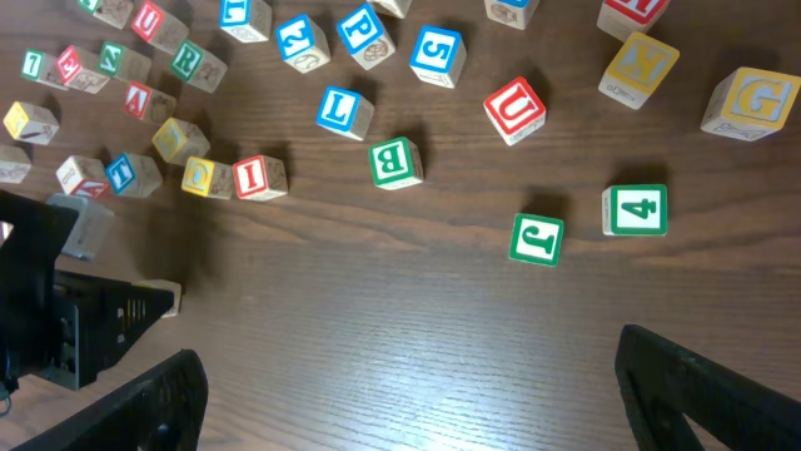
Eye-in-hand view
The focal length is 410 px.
Prompt: For the longest reach from an image edge to the yellow-topped cube located at x=646, y=58, should the arm enter from the right or left edge?
Response: left

Prompt: Split the photo with one vertical cut so the yellow-topped cube located at x=646, y=58 and the blue-lettered cube located at x=346, y=108 land in different parts: is the blue-lettered cube located at x=346, y=108 in the left or right part?
Response: left

Prompt: If the robot collected items in top-down order as shown in the photo, which of the blue-lettered cube located at x=346, y=108 or the white blue-L cube located at x=363, y=31 would be collected earlier?
Response: the white blue-L cube

Prompt: Using top-left origin pixel coordinates, which of the blue-lettered cube located at x=346, y=108 or the white blue-L cube located at x=363, y=31 has the maximum vertical coordinate?
Response: the blue-lettered cube

